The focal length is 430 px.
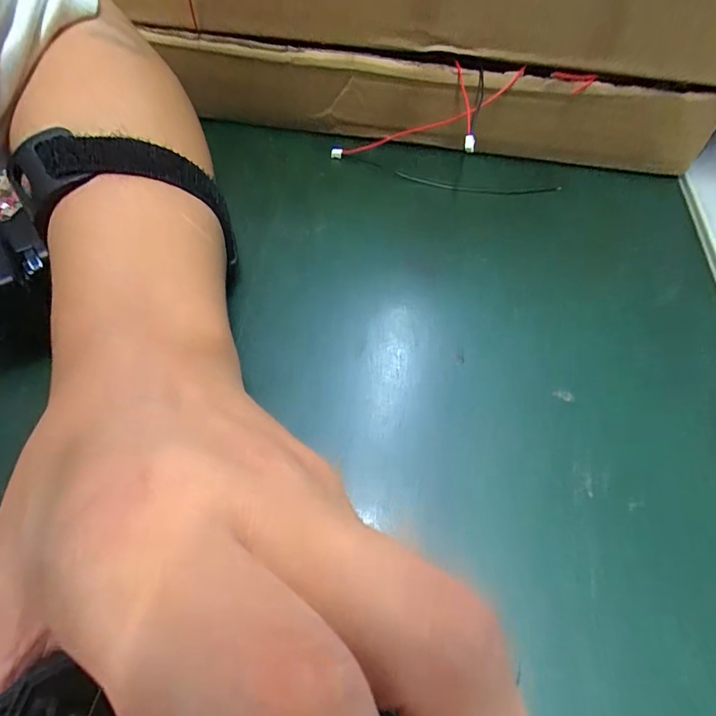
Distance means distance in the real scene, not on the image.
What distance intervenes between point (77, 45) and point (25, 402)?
15.5 cm

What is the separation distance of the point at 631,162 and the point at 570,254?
74 millimetres

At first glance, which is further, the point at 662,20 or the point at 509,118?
the point at 509,118

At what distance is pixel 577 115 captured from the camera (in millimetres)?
256

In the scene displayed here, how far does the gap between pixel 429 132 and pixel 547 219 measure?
96mm

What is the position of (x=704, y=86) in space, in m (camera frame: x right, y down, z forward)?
(0.196, -0.153, 0.242)

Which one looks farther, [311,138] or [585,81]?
[311,138]

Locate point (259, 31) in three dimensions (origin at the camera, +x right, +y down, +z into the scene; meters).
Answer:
(-0.056, -0.187, 0.245)

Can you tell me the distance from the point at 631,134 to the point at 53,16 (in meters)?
0.31

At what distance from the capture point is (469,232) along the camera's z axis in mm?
288

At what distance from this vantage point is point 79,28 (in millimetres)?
186

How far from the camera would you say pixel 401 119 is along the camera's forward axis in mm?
283

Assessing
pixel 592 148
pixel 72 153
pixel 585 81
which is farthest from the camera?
pixel 592 148

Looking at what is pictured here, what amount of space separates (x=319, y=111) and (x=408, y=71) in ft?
0.21

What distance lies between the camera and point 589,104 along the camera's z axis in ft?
0.82

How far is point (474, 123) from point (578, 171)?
0.08 metres

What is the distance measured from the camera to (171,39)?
10.05 inches

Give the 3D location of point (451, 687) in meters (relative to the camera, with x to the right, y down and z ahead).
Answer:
(0.013, 0.047, 0.061)

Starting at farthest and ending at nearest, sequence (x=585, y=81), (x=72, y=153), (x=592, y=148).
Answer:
1. (x=592, y=148)
2. (x=585, y=81)
3. (x=72, y=153)

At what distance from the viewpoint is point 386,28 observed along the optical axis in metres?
0.23

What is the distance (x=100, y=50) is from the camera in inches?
7.49

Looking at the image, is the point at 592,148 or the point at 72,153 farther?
the point at 592,148

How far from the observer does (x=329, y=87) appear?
0.27 metres
